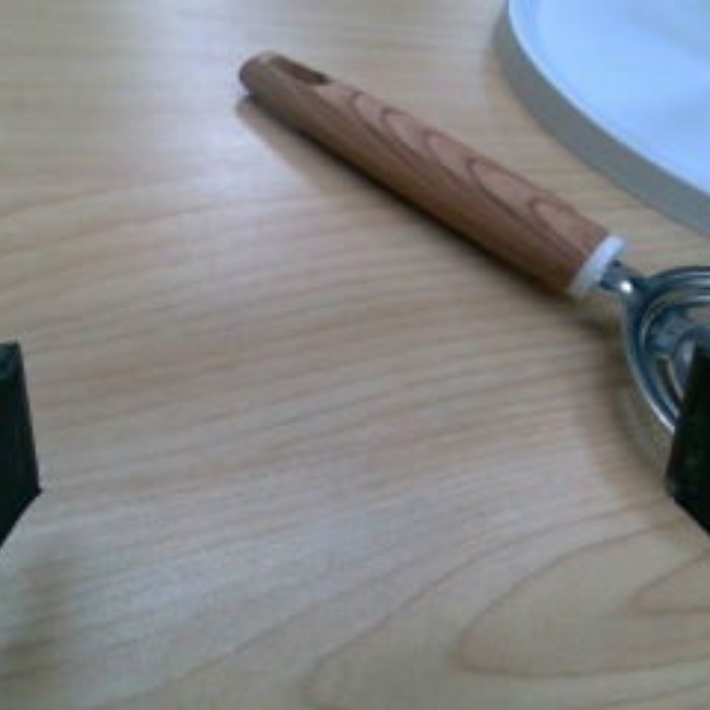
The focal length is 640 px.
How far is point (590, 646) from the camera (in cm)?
11.6
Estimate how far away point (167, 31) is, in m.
0.22
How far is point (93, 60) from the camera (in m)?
0.20
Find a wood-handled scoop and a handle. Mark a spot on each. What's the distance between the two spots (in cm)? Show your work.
Wood-handled scoop: pixel (696, 306), depth ≈ 16.0 cm
Handle: pixel (504, 214), depth ≈ 16.2 cm
Gap in the image plane ≈ 5.3 cm
Depth gap = 16.2 - 16.0 = 0.2 cm
Straight-line distance = sqrt(gap in the image plane^2 + depth gap^2) = sqrt(5.3^2 + 0.2^2) = 5.3 cm
